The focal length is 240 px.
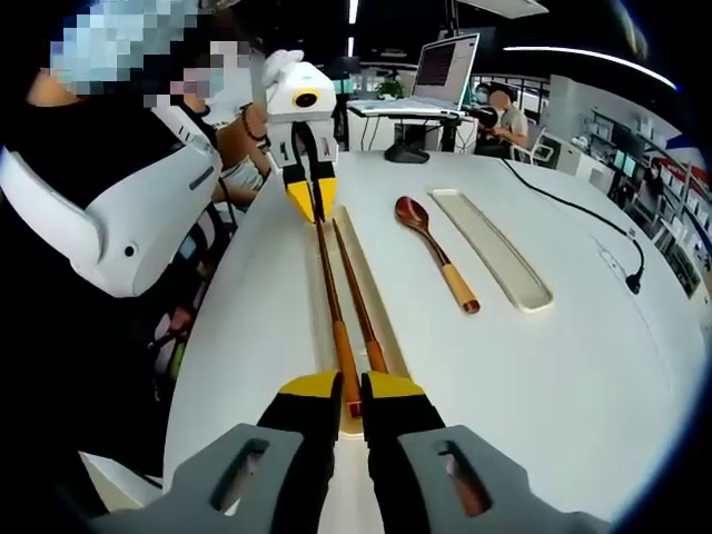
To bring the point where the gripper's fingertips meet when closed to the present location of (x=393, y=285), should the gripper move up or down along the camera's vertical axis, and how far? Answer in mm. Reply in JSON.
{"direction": "up", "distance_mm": 37}

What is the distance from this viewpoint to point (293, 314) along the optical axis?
0.690 feet

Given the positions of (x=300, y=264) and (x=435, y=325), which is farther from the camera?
(x=300, y=264)

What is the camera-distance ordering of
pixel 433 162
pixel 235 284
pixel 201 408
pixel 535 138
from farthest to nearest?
pixel 535 138 → pixel 433 162 → pixel 235 284 → pixel 201 408

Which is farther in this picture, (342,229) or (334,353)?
(342,229)

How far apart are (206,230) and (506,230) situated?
1.366 feet

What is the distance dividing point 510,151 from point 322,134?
226.3cm

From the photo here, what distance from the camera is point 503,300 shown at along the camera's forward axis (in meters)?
0.205

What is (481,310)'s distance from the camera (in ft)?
0.656

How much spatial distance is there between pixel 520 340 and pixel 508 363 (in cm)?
2.9

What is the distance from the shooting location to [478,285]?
8.82 inches

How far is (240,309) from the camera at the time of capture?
215mm

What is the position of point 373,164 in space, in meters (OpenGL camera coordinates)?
(0.048, 0.238, -0.507)

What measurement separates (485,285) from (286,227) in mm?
266

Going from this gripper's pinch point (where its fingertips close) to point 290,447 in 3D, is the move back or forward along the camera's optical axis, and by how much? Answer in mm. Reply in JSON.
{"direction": "back", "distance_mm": 79}

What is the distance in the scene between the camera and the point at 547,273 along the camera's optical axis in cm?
22.9

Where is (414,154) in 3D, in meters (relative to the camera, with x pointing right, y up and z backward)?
(0.145, 0.264, -0.493)

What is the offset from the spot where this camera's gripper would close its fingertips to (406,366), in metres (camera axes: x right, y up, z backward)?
(0.031, -0.022, -0.040)

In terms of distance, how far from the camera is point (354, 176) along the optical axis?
451 mm

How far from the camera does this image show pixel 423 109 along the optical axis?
494 millimetres

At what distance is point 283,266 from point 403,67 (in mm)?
4787

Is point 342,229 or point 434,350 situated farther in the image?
point 342,229

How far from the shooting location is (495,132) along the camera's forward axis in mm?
1651

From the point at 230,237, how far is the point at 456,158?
0.588 meters

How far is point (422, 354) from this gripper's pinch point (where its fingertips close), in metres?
0.067

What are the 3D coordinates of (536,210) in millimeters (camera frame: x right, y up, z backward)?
(365, 111, -351)

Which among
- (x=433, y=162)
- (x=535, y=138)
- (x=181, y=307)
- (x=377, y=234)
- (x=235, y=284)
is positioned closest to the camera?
(x=181, y=307)
